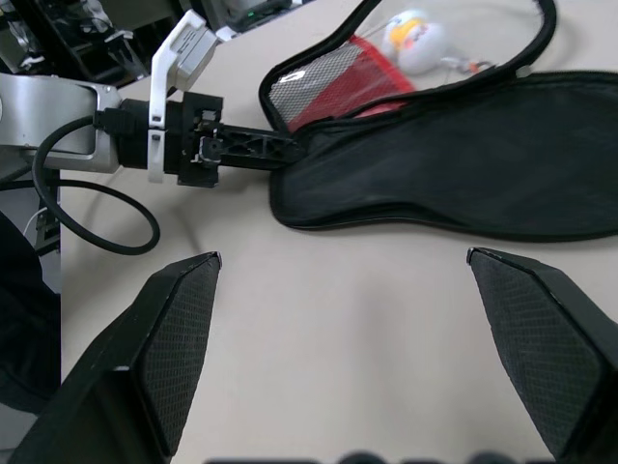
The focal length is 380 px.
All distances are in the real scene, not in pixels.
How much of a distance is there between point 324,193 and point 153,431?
230 millimetres

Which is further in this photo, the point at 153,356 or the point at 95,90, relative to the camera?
the point at 95,90

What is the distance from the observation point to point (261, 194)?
12.72 inches

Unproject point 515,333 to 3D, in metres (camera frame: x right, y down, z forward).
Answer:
(0.046, 0.022, 0.081)

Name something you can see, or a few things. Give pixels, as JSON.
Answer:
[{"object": "case", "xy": [463, 164]}]

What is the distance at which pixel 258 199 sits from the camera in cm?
32.1

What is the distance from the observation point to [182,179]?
0.281m

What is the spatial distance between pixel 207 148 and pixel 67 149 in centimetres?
9.1

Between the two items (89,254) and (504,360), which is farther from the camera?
(89,254)

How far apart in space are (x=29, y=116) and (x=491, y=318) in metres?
0.279

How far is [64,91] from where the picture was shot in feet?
0.797

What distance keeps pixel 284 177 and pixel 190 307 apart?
0.233 m

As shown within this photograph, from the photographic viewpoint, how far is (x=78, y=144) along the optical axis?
250 mm

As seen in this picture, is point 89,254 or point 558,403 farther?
point 89,254

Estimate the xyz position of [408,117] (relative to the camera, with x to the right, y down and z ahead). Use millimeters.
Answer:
(83, -91, 300)

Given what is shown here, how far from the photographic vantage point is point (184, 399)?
0.076 meters

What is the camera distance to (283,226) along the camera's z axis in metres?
0.295

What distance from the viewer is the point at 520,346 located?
78mm
